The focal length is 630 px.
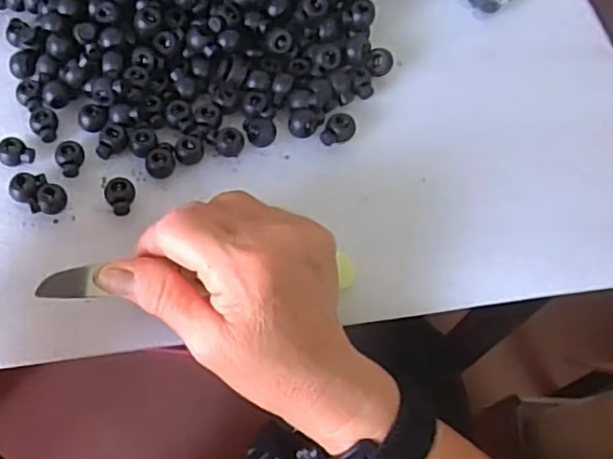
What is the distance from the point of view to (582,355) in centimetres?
111.8

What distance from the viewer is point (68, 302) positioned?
322 millimetres

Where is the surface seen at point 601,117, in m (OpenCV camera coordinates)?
(0.177, -0.069, 0.442)

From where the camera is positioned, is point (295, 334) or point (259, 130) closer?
point (295, 334)

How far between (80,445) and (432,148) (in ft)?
2.481

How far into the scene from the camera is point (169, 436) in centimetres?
93.3

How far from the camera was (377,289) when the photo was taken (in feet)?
1.159

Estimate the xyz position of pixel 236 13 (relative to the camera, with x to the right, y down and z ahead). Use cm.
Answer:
(-4.8, -13.9, 40.8)

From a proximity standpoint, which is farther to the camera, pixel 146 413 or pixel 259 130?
pixel 146 413

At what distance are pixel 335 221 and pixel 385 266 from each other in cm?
3.8

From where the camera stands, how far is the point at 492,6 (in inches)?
18.63

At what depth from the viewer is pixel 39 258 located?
334 millimetres

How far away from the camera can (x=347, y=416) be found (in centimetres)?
29.7

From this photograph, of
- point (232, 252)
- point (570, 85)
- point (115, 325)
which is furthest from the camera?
point (570, 85)

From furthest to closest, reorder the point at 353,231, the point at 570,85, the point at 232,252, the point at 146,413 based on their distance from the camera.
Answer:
the point at 146,413 → the point at 570,85 → the point at 353,231 → the point at 232,252

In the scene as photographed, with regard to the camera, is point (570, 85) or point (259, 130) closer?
point (259, 130)

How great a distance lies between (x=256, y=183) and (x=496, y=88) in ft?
0.571

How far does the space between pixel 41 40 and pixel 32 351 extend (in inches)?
8.10

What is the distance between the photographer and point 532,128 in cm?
43.3

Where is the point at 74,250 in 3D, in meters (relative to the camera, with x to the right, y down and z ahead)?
(-0.133, 0.012, 0.341)

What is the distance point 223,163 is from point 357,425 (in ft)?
0.565

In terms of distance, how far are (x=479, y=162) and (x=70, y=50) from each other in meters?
0.264

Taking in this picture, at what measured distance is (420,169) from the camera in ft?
1.302
